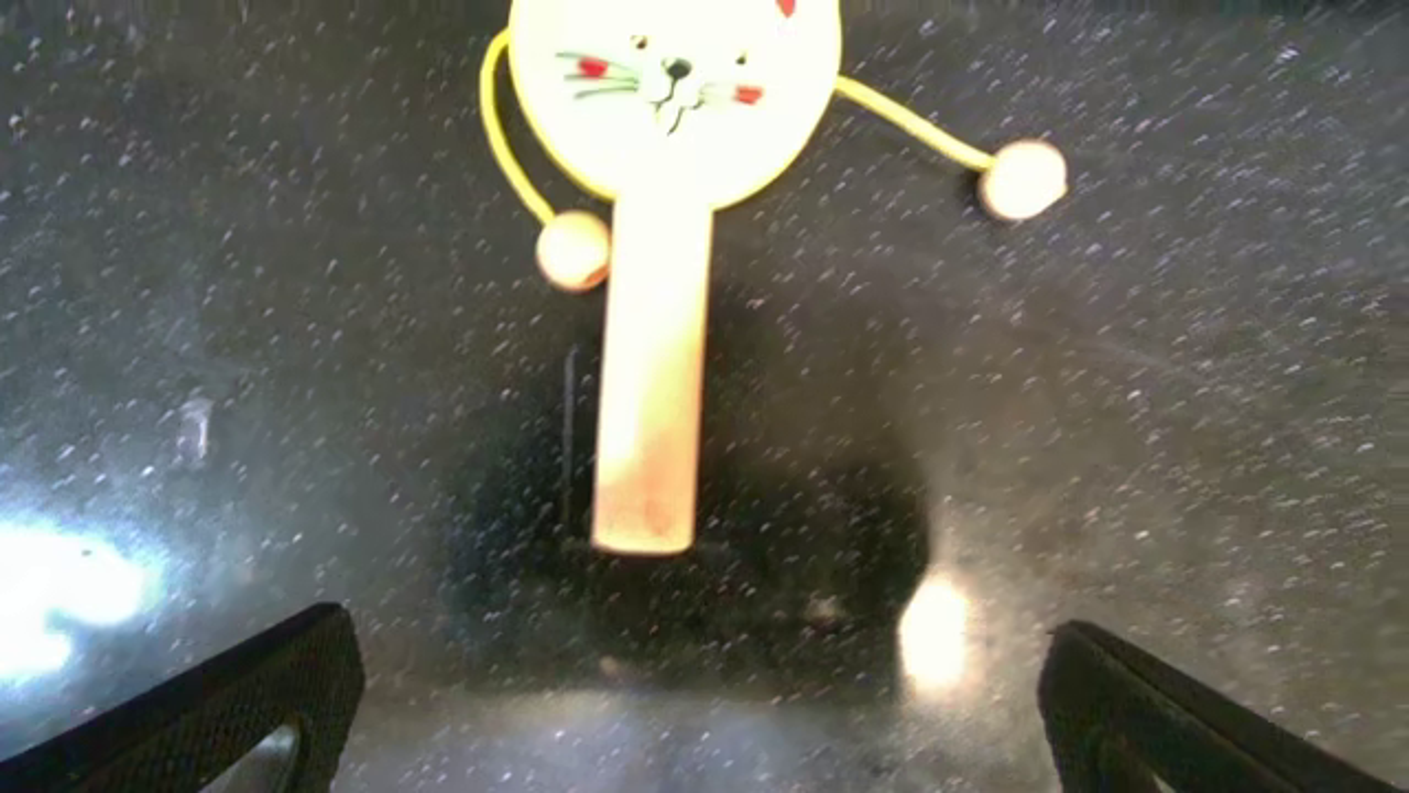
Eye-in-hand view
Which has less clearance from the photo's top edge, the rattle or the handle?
The rattle.
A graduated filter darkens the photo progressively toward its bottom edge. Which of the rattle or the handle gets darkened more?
The handle.
